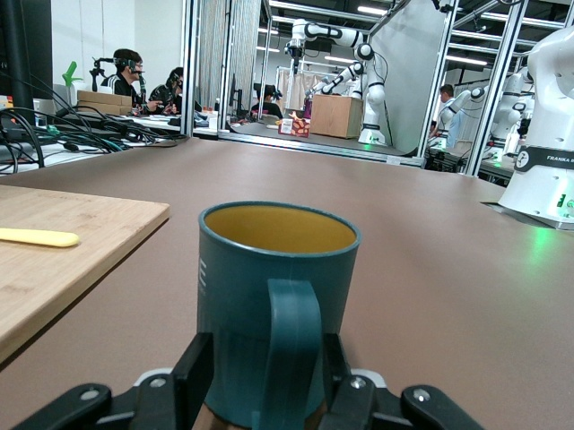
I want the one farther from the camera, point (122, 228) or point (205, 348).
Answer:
Point (122, 228).
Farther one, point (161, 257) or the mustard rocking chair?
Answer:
I can't see the mustard rocking chair here.
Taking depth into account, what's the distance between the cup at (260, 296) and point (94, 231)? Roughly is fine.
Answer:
25 cm.
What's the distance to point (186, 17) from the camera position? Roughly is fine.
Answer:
128 cm.
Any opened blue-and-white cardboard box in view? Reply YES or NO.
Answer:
NO.
